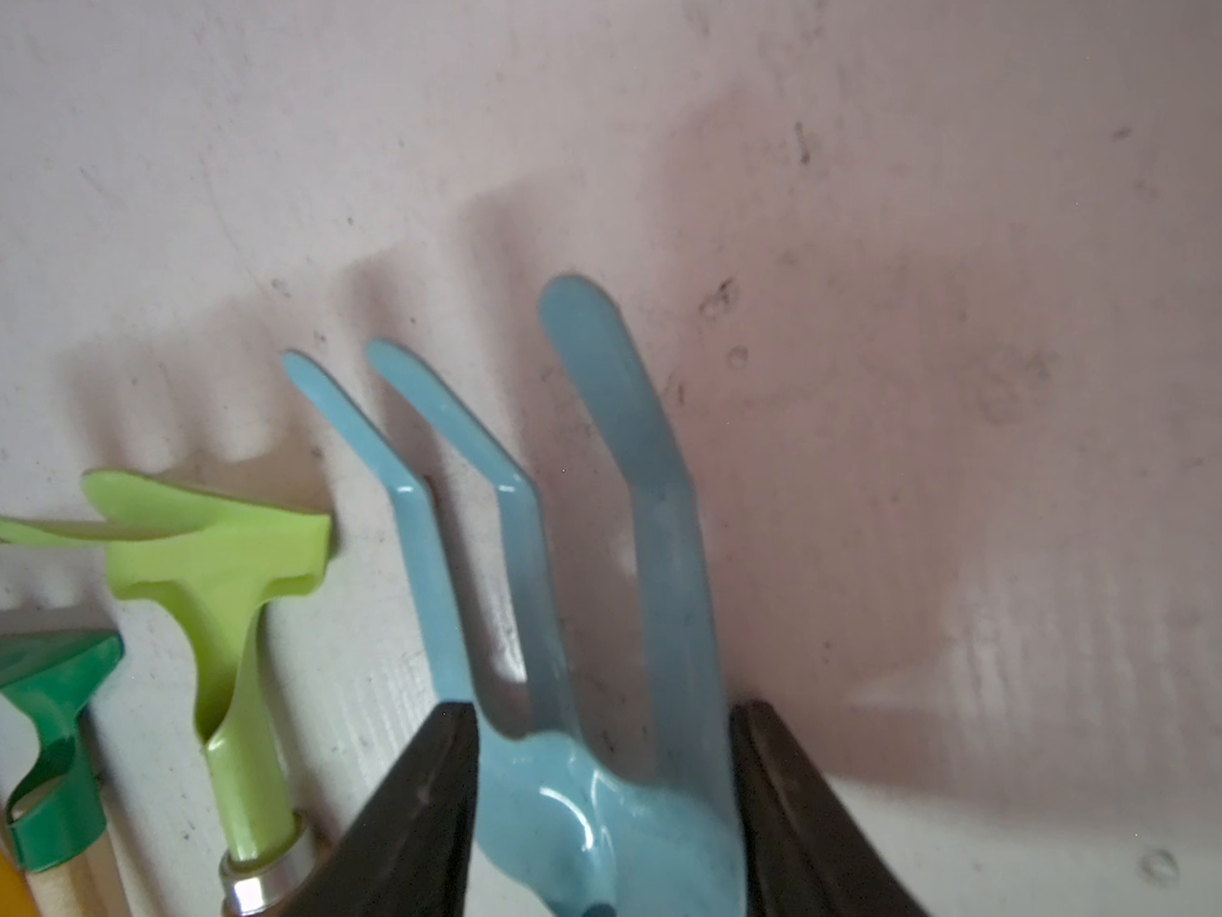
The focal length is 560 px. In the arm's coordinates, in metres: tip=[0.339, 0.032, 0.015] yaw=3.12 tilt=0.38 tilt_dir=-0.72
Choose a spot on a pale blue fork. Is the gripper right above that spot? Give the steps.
Pale blue fork: pixel (599, 839)
Where the gripper would land: (631, 700)
Offset right in the image: about -0.004 m
Offset up in the image: about -0.024 m
Image right, in the arm's axes = (cos(yaw), sin(yaw)) = (cos(3.12), sin(3.12)) = (-1.000, 0.022)
Image up, in the arm's axes = (-sin(yaw), cos(yaw)) = (-0.022, -1.000)
Move = offset right * image right + offset up * image up = -0.004 * (-1.000, 0.022) + (-0.024) * (-0.022, -1.000) = (0.005, 0.024) m
Goal = tip + move = (0.339, 0.032) + (0.005, 0.024) = (0.344, 0.056) m
Distance to move = sqrt(0.005^2 + 0.024^2) = 0.025 m
Lined up (within 0.02 m)? 0.025 >= 0.02, so no
